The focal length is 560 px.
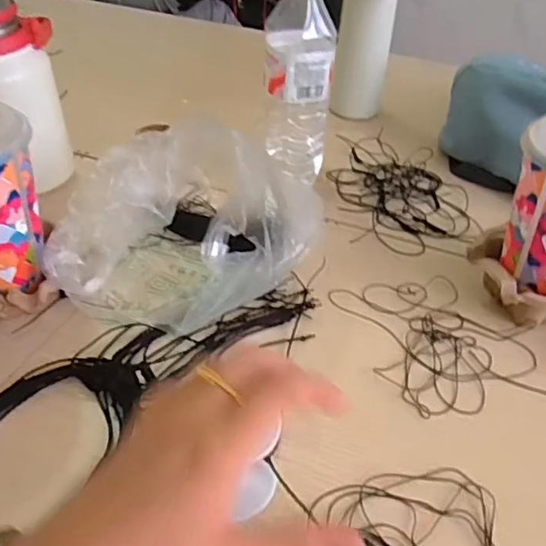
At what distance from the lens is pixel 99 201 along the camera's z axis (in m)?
0.493

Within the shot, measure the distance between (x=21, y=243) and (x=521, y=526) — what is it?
0.400 metres

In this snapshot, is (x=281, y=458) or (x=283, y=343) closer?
(x=281, y=458)

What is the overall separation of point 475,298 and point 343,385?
163 millimetres

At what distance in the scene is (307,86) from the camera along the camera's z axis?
0.549 meters

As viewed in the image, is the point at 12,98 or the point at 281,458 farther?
the point at 12,98

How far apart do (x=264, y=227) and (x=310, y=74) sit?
212 mm

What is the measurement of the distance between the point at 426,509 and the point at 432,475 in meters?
0.025

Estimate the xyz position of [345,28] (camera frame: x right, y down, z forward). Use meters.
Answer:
(0.093, -0.315, 0.717)

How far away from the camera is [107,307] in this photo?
47.2cm

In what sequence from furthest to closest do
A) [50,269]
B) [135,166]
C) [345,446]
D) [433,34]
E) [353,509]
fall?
[433,34] > [135,166] > [50,269] > [345,446] > [353,509]

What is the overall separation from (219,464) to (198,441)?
0.041ft

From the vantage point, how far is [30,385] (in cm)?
41.7

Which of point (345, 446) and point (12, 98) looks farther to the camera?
point (12, 98)

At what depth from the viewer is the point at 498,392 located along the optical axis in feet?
1.406

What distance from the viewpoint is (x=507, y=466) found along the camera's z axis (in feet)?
1.243

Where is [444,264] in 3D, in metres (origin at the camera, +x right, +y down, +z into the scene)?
(0.163, -0.008, 0.535)

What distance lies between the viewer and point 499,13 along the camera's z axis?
5.051 ft

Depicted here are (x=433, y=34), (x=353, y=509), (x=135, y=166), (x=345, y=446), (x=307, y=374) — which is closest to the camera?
(x=307, y=374)

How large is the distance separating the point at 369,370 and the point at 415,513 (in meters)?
0.112

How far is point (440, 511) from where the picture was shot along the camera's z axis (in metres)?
0.357

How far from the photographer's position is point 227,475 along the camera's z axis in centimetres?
23.0

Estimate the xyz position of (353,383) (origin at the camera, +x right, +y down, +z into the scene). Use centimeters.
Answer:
(6.1, 8.3, 42.6)
